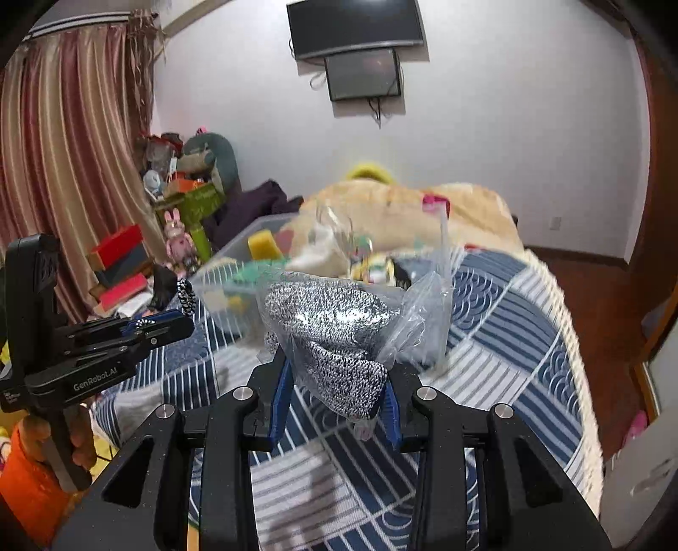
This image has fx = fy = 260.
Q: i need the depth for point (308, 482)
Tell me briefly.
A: The scene depth at point (308, 482) is 13.8 cm.
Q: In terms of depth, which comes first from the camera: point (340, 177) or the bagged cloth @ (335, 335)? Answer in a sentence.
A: Comparing point (340, 177) and the bagged cloth @ (335, 335), the smaller distance from the camera belongs to the bagged cloth @ (335, 335).
